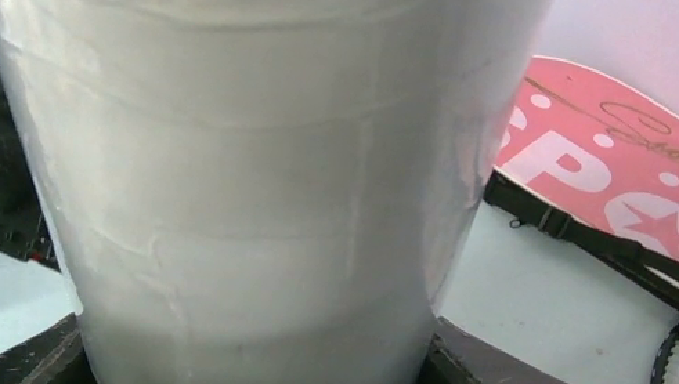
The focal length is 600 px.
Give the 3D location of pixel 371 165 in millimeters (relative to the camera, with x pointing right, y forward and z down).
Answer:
(3, 63, -3)

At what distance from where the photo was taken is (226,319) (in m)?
0.07

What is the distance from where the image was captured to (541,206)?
53.2cm

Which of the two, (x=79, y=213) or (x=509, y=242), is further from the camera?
(x=509, y=242)

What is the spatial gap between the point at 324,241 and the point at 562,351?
1.420ft

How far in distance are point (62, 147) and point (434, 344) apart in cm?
6.8

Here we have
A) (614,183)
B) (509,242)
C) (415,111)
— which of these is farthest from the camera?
(614,183)

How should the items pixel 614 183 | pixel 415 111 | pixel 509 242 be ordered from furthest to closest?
1. pixel 614 183
2. pixel 509 242
3. pixel 415 111

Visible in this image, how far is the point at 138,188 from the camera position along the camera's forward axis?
0.06 m

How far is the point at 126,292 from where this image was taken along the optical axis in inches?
2.86

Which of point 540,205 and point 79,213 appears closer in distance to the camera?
point 79,213

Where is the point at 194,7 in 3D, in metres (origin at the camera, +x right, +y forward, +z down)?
(-0.012, 0.050, -0.016)

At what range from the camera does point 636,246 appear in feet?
1.66

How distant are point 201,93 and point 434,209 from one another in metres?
0.03

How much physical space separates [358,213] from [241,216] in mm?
13

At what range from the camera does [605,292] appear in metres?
0.50

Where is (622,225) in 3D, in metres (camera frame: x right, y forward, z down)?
(0.233, 0.530, 0.029)

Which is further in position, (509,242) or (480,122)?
(509,242)

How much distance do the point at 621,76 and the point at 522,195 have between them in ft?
0.83

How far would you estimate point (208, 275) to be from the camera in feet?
0.22

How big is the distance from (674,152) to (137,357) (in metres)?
0.65

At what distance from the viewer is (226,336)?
0.07 metres

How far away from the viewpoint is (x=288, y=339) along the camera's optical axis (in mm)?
76
